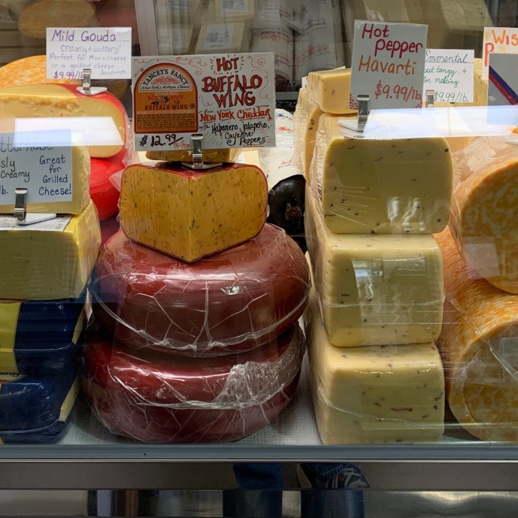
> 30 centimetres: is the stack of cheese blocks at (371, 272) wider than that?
No
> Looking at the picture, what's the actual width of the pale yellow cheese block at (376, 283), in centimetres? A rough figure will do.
15 centimetres
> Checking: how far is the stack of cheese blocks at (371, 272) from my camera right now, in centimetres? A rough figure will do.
102 centimetres
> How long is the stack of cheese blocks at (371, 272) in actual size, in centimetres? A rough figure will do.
43 centimetres
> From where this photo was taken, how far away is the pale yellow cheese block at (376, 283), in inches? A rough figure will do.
40 inches
